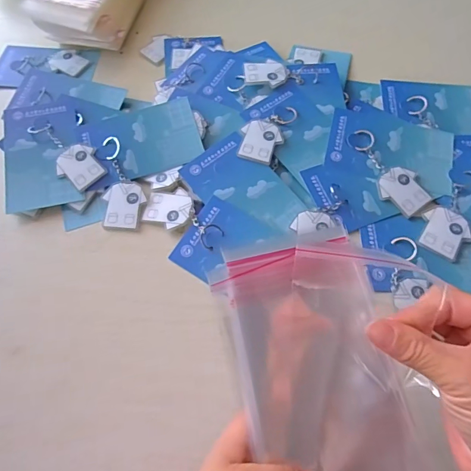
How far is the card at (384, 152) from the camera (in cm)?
43.7
